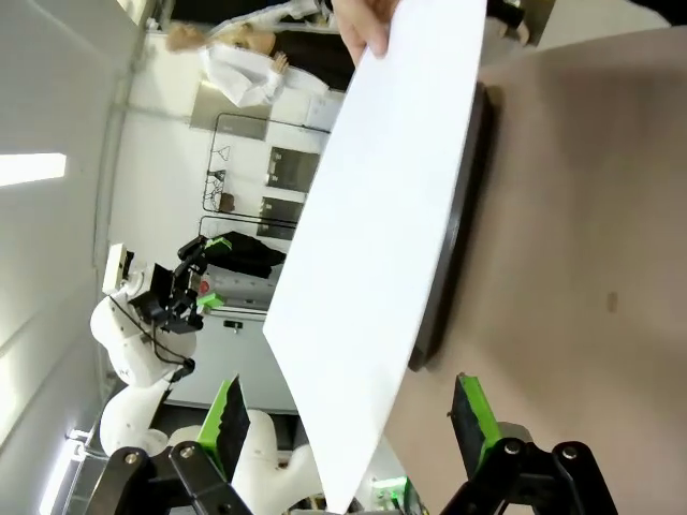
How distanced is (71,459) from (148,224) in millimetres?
2783

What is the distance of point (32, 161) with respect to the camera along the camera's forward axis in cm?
204.0

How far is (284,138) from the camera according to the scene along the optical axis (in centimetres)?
402.4

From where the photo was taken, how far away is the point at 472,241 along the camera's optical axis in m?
0.464

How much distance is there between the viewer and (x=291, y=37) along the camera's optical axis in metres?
1.737

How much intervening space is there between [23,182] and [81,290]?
171.8 cm

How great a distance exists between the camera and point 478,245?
1.481 feet

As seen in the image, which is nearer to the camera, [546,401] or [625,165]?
[625,165]

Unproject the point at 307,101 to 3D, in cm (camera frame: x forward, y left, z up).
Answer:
(389.3, 40.7, 180.4)

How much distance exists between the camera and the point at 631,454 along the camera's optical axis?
209 millimetres

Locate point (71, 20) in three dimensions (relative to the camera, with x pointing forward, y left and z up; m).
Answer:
(1.838, 1.962, 1.780)

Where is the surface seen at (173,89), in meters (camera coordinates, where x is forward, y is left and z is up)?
(3.590, 1.855, 1.940)

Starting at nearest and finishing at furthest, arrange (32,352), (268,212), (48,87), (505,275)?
(505,275) → (48,87) → (32,352) → (268,212)

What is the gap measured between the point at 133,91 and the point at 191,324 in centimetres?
417.3

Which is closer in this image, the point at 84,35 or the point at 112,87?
the point at 84,35

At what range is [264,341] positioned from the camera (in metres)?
4.719

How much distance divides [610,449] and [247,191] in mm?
4210

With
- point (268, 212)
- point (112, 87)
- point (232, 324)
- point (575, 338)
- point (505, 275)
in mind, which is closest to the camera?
point (575, 338)

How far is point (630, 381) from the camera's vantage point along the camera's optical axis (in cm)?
22.8

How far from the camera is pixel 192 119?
12.184 ft

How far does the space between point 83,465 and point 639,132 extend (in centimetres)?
471.2

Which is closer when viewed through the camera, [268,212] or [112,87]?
[112,87]

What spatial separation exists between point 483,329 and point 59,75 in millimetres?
3188
